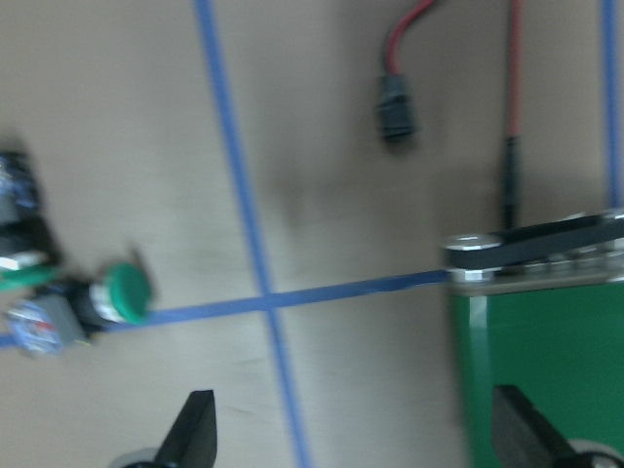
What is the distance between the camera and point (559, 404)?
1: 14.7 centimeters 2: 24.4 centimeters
2
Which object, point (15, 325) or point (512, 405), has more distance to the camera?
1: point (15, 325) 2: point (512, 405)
1
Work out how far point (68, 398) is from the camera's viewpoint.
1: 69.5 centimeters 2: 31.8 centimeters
2
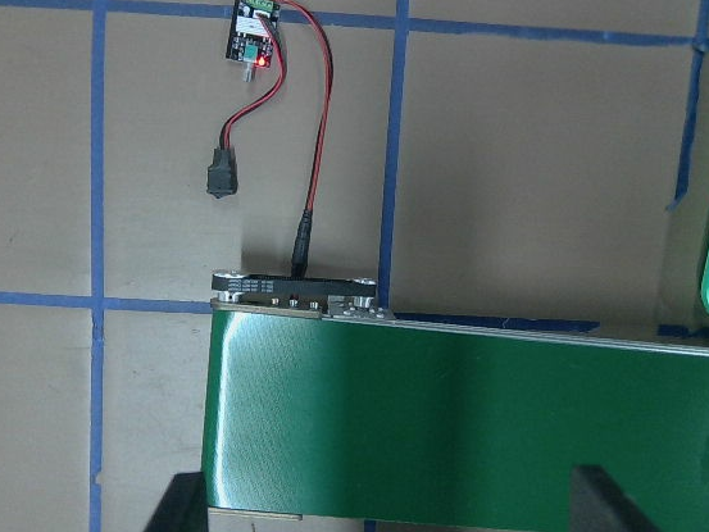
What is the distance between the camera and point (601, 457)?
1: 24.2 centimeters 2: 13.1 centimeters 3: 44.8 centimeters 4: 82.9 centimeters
3
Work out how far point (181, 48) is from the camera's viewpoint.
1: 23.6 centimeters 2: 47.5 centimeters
2
